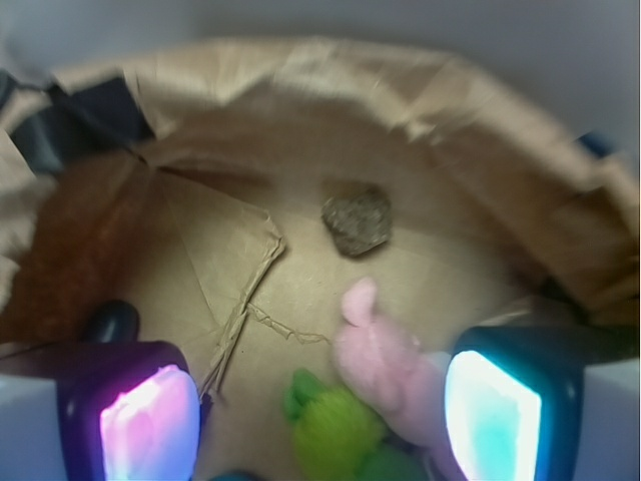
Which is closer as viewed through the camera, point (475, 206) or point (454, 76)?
point (454, 76)

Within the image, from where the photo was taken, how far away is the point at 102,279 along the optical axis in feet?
0.62

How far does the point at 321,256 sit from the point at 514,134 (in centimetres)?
11.2

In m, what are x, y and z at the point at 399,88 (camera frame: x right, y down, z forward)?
(0.031, -0.051, 0.106)

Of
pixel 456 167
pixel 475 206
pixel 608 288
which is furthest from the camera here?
pixel 475 206

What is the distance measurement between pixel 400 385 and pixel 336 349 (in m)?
0.03

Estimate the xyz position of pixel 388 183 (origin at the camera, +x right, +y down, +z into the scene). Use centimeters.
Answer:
(4.4, -3.3, 17.4)

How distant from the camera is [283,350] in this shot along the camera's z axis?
0.568 feet

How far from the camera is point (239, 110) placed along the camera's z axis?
0.11 meters

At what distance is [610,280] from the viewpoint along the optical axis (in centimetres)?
9.4

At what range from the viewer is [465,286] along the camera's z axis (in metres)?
0.18

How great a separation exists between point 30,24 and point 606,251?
34.0 cm

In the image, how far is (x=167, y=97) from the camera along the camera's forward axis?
101mm

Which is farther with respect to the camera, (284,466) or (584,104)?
(584,104)

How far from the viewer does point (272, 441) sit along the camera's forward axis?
16.2 centimetres

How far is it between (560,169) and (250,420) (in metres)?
0.17

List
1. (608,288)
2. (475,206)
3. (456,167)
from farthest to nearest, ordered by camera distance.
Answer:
(475,206) → (456,167) → (608,288)

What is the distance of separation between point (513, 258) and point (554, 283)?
2.3cm

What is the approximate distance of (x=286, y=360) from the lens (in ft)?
0.56

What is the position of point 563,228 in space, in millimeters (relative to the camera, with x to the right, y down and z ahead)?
(86, -5, 104)

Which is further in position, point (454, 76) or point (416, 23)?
point (416, 23)

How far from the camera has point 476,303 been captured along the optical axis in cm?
17.4

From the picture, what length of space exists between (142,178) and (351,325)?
14.9cm
